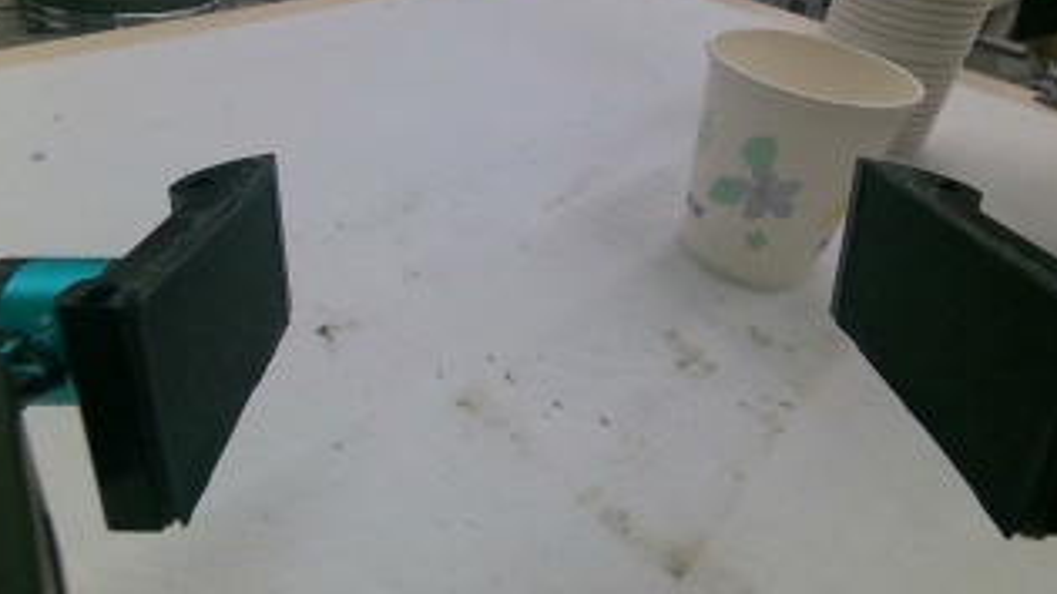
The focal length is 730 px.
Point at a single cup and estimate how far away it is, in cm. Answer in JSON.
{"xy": [793, 156], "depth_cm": 24.4}
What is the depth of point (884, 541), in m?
0.188
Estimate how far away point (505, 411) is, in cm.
20.9
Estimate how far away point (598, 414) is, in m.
0.212
